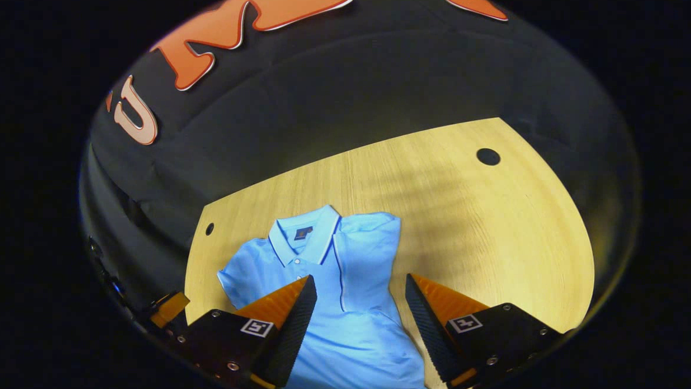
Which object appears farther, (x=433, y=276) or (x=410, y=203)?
(x=410, y=203)

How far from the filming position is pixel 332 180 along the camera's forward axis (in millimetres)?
406

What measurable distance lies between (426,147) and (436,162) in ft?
0.174

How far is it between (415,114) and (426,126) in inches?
2.14

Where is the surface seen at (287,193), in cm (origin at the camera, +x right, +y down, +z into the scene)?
(-13.9, -0.4, 44.0)

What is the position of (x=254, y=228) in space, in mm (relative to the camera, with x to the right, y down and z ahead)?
(-220, 92, 414)

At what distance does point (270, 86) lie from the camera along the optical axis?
0.258 metres

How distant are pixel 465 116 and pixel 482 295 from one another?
1.379 ft

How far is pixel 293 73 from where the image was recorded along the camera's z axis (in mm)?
243

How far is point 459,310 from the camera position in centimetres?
7.1

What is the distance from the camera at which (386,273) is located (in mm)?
241

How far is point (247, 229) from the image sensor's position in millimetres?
421

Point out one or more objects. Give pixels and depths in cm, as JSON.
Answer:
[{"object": "counter", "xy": [477, 218], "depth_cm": 23.7}, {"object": "blue polo shirt", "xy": [336, 288], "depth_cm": 25.4}, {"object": "wooden table", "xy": [488, 156], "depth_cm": 29.0}]

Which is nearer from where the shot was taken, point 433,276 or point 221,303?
point 433,276

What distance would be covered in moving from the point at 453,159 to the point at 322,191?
27.9 cm

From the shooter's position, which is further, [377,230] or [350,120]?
[350,120]

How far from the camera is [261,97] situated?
0.278 m

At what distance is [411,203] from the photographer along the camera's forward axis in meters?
0.301
